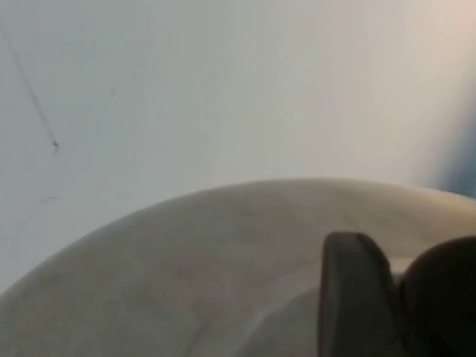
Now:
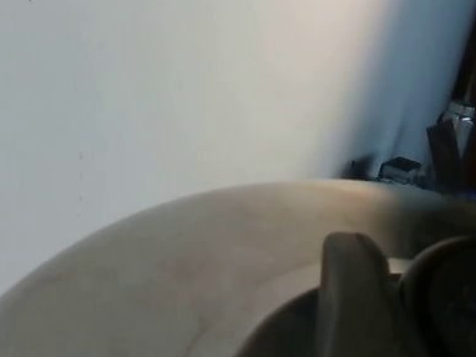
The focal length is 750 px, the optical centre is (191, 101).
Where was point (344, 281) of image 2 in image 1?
on the gripper
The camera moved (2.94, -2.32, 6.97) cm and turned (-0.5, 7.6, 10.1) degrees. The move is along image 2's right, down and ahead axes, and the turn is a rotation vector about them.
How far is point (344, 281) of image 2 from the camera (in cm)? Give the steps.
Match in image 1: it moves with the camera, so can't triangulate
Depth by eye ≈ 9.4 cm
